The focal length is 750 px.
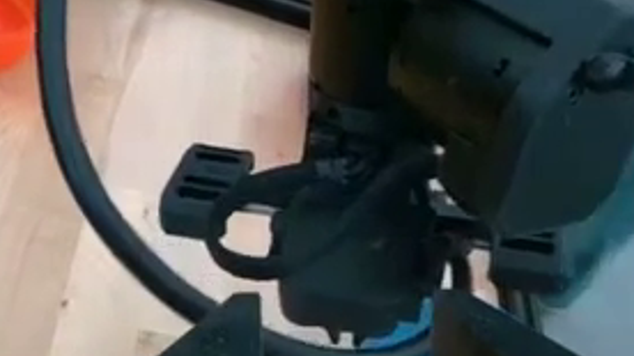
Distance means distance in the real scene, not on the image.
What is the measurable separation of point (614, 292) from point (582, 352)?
0.220 m

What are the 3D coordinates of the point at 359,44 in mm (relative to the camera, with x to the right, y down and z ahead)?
(15, -50, 280)

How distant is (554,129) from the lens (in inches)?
9.02

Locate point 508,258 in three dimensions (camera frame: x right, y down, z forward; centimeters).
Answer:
(8.0, 3.4, 31.8)

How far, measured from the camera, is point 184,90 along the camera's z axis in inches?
21.38

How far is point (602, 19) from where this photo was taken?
22.0 cm

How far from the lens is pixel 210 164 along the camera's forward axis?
1.154 feet

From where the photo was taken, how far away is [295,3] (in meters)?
0.621

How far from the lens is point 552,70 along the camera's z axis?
0.221 metres

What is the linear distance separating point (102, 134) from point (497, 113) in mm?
332

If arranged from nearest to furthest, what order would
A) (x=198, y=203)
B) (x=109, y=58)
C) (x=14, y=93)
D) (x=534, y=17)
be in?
(x=534, y=17)
(x=198, y=203)
(x=14, y=93)
(x=109, y=58)

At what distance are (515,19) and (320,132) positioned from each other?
0.329ft

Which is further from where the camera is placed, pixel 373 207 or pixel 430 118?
pixel 373 207

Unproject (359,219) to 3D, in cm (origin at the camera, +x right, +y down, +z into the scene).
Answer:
(1.6, 1.6, 28.7)

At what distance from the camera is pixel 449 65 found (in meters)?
0.239

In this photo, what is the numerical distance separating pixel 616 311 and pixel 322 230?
65.53 inches

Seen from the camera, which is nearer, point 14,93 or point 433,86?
point 433,86

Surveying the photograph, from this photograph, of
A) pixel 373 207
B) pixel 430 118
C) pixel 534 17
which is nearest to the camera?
pixel 534 17

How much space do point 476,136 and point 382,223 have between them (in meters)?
0.064

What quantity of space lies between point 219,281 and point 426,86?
25.3 cm

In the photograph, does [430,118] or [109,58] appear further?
[109,58]

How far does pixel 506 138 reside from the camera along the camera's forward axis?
9.01 inches

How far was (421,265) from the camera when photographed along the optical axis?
0.946 ft
